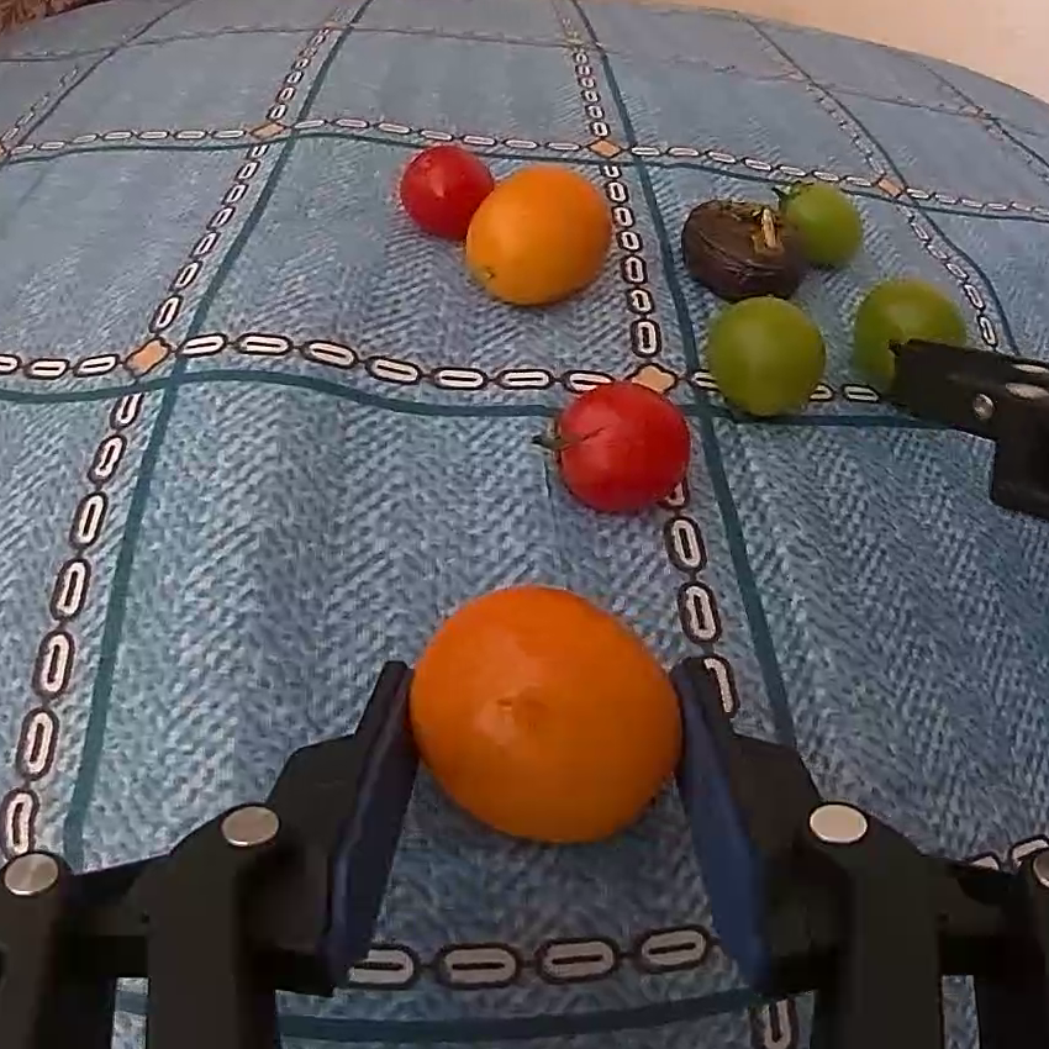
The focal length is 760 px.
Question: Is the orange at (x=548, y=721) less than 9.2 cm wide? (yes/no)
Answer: Yes

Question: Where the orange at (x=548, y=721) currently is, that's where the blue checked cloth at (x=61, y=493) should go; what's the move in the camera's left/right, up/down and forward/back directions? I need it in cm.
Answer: 10.4 cm to the right, 3.0 cm down and 4.2 cm back

